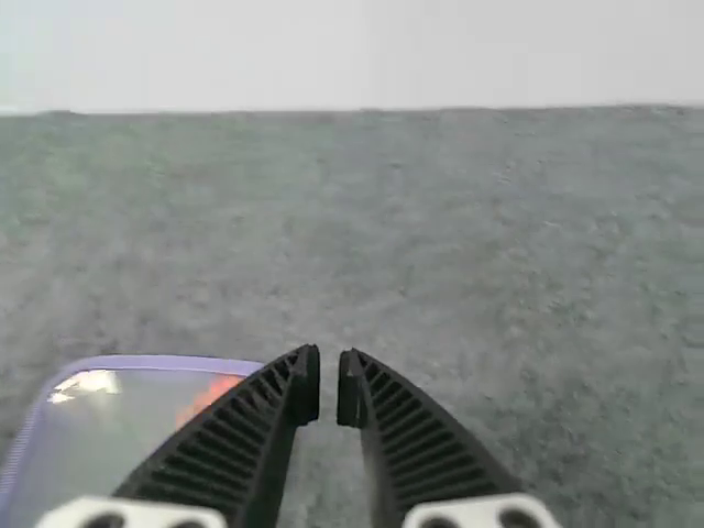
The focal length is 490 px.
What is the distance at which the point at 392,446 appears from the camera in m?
0.09

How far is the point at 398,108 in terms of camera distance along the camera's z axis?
0.51 metres

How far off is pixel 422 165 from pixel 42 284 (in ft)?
1.02

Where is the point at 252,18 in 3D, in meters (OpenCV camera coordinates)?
(-0.100, -0.224, 0.453)

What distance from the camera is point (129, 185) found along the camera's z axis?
0.43 metres

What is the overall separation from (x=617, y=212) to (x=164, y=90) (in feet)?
1.43

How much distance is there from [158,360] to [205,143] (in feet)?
0.81

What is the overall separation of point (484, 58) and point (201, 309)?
1.154ft

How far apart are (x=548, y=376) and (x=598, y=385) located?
0.03 metres

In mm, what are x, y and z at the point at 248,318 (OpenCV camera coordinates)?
(-76, 35, 327)

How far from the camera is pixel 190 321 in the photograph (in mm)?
327

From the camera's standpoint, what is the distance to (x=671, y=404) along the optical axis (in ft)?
0.91

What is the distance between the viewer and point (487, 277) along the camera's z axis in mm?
344

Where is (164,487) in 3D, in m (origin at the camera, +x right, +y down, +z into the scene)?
(-0.031, 0.035, 0.077)

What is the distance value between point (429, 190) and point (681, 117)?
27.2 cm

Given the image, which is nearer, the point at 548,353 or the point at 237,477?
the point at 237,477

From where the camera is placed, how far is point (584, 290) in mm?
334

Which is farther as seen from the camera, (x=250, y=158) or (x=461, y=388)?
(x=250, y=158)

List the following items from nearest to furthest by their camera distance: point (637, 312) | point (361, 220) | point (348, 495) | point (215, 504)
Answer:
1. point (215, 504)
2. point (348, 495)
3. point (637, 312)
4. point (361, 220)

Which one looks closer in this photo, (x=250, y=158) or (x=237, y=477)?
(x=237, y=477)

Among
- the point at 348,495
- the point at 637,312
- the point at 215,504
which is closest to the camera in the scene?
the point at 215,504

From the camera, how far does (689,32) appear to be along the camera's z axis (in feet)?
1.51

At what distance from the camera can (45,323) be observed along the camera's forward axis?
33.0 cm
